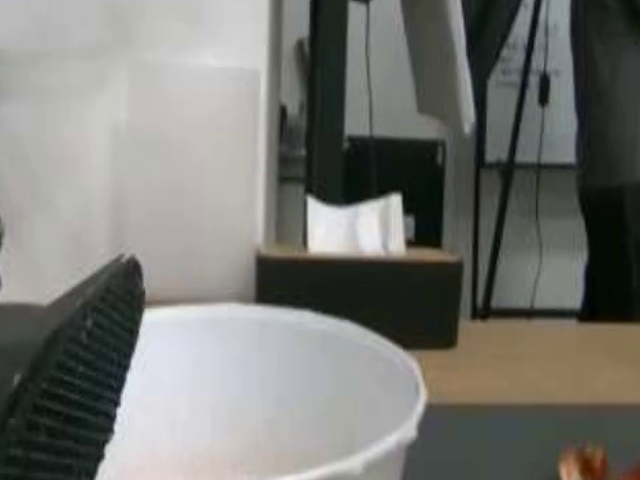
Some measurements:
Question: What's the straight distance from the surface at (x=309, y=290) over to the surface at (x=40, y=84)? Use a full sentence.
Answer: The segment joining the surface at (x=309, y=290) and the surface at (x=40, y=84) has a length of 36.9 cm.

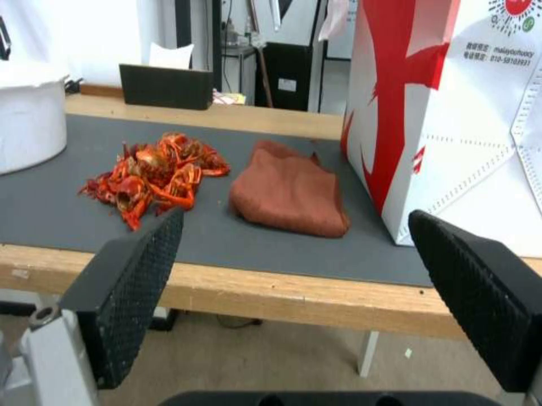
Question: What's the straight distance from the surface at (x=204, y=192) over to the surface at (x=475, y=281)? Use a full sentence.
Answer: The segment joining the surface at (x=204, y=192) and the surface at (x=475, y=281) has a length of 34.0 cm.

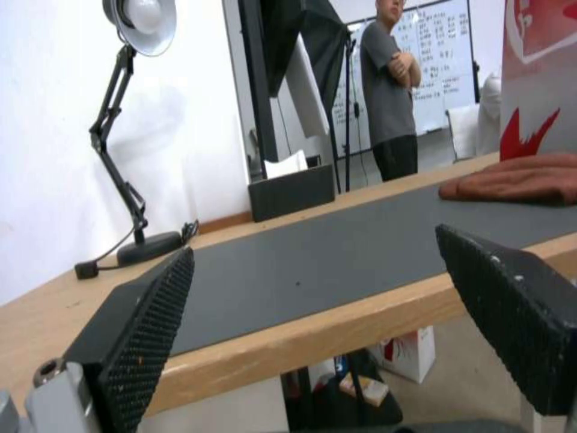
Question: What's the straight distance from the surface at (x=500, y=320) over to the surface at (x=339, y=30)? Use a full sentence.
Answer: The segment joining the surface at (x=500, y=320) and the surface at (x=339, y=30) has a length of 164.0 cm.

